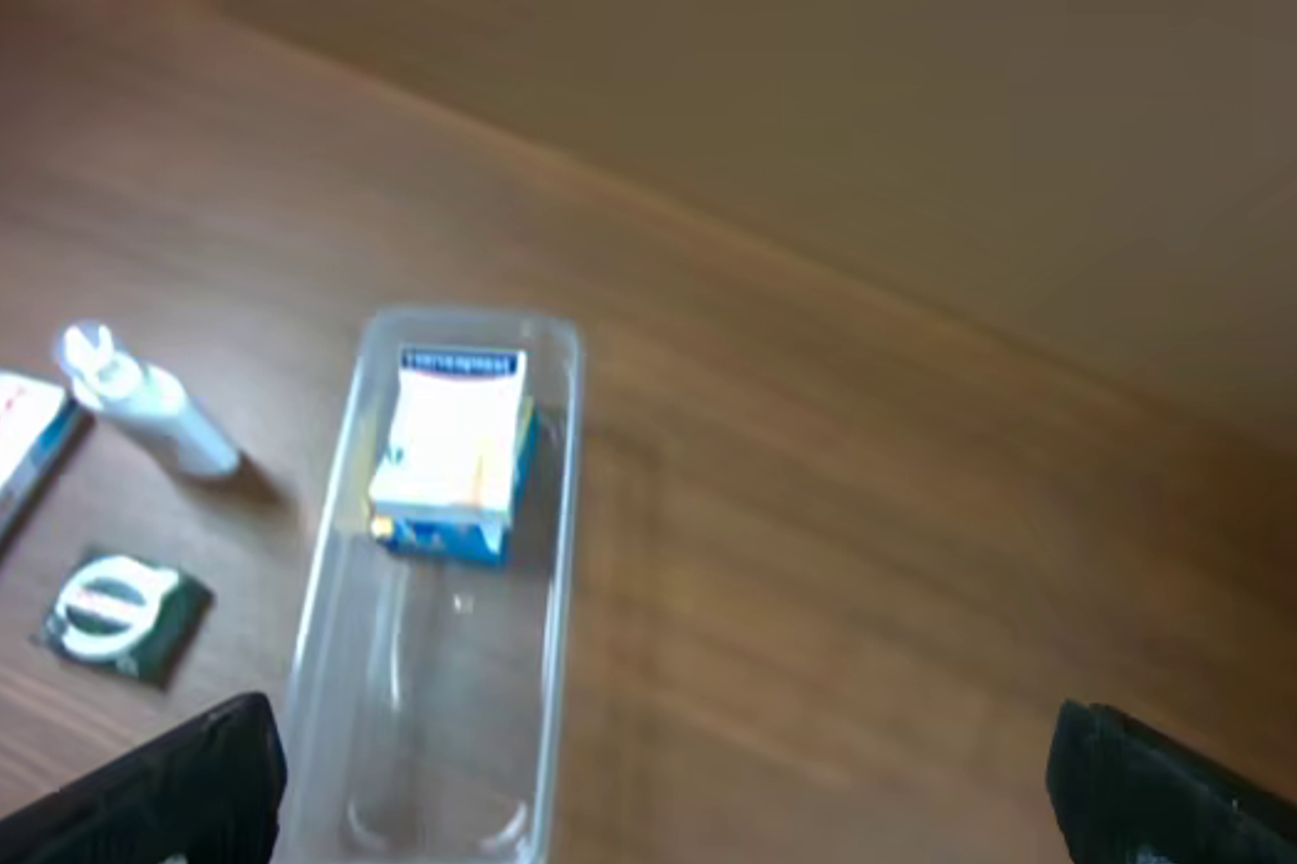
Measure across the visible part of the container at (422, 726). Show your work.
Actual span ≈ 16.2 cm
Edges: (308, 593), (565, 613)
Apparent span = √((565 − 308)² + (613 − 593)²) = 258 px
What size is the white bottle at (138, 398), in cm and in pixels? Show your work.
Actual span ≈ 13.1 cm
Edges: (58, 339), (235, 470)
Apparent span = √((235 − 58)² + (470 − 339)²) = 220 px
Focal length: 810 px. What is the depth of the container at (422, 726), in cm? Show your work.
Distance = focal length × actual span ÷ apparent span = 810 × 16.2 ÷ 258 = 50.9 cm
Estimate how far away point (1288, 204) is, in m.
0.473
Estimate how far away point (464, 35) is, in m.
0.620
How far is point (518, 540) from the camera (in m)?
0.537
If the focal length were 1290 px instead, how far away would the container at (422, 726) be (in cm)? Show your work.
Distance = focal length × actual span ÷ apparent span = 1290 × 16.2 ÷ 258 = 81.0 cm
